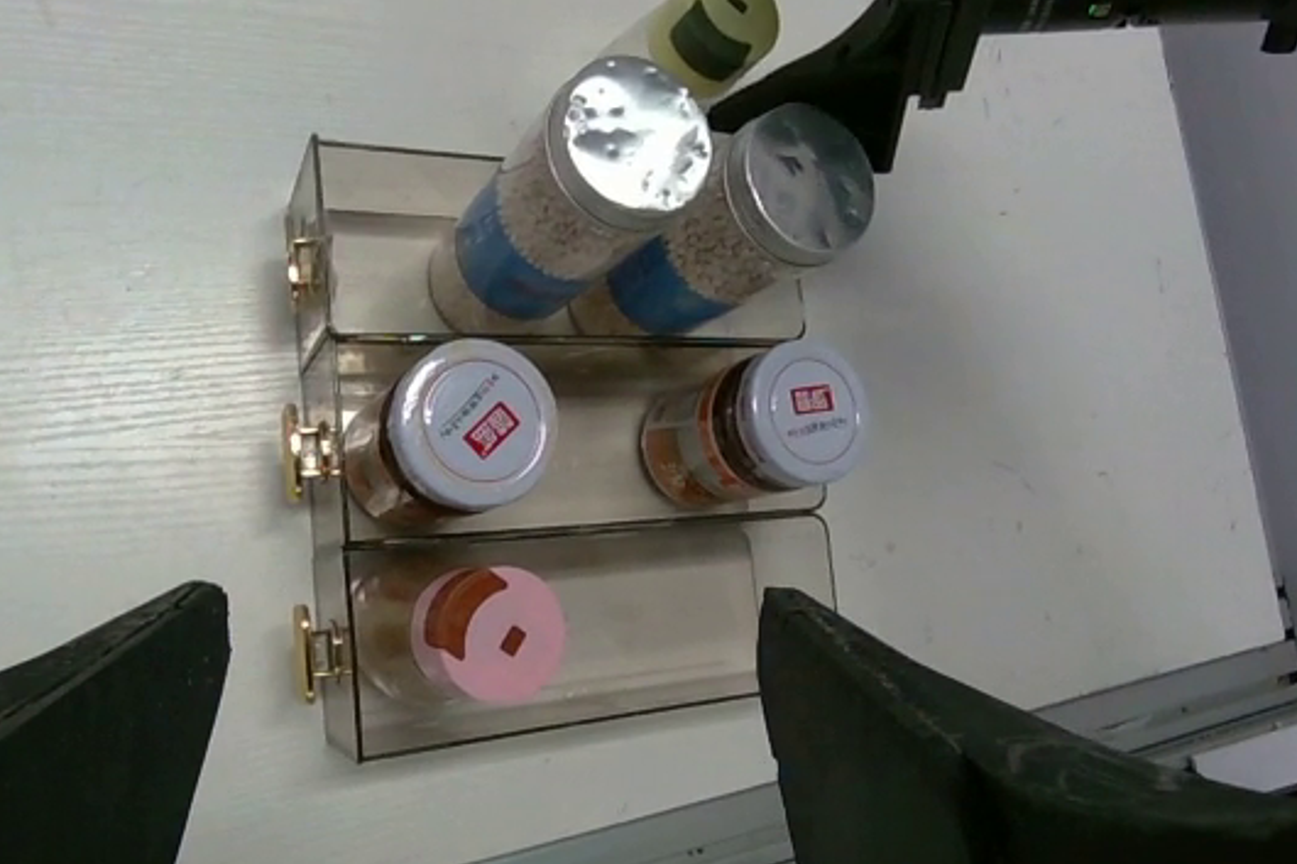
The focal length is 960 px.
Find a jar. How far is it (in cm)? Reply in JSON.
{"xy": [776, 427], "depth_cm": 39.2}
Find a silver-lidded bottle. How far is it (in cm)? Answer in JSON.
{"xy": [608, 170], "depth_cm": 31.3}
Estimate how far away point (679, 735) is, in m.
0.470
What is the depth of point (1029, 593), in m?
0.566
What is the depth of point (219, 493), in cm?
40.2
